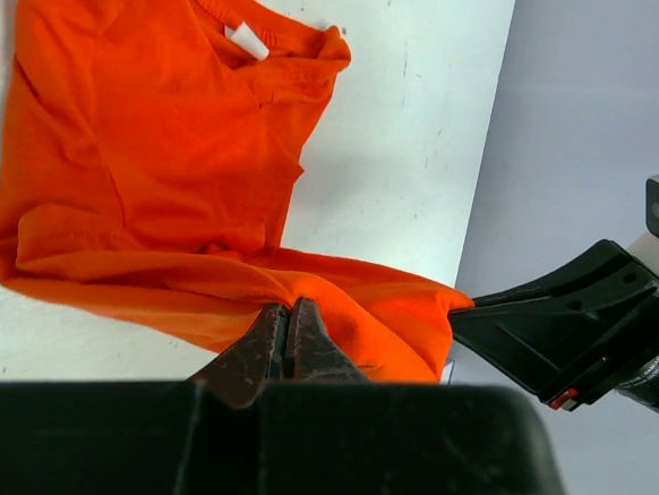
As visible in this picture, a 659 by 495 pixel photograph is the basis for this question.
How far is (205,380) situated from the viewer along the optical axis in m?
0.08

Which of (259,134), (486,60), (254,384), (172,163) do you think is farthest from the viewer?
(486,60)

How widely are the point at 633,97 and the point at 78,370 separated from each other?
745 mm

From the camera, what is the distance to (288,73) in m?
0.34

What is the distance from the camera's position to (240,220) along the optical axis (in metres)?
0.33

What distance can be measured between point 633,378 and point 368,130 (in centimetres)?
30.9

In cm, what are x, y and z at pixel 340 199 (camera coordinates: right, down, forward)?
(1.1, -4.8, 45.4)

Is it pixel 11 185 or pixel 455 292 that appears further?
pixel 455 292

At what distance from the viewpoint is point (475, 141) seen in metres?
0.69

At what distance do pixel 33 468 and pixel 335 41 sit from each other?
38.4 centimetres

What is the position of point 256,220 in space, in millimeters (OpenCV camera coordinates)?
(-57, -21, 347)

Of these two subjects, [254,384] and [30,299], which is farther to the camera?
[30,299]

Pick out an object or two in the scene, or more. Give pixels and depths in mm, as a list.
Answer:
- small white label (248, 40): 306 mm

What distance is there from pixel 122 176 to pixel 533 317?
0.868 ft

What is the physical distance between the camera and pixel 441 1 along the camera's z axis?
50.5 centimetres

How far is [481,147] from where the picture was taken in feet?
2.34

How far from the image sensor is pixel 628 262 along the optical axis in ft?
0.91

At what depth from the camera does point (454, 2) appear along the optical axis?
1.734ft
